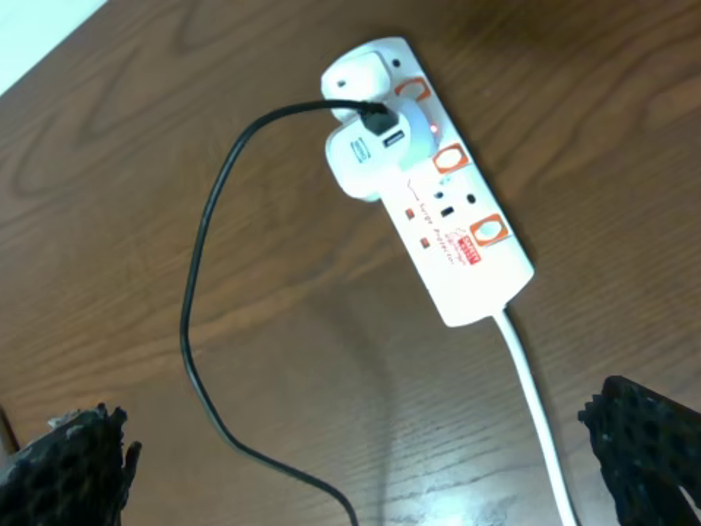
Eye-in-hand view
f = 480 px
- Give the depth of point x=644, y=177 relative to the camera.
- 0.30 m
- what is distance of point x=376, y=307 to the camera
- 0.36 m
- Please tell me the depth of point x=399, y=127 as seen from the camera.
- 0.29 m
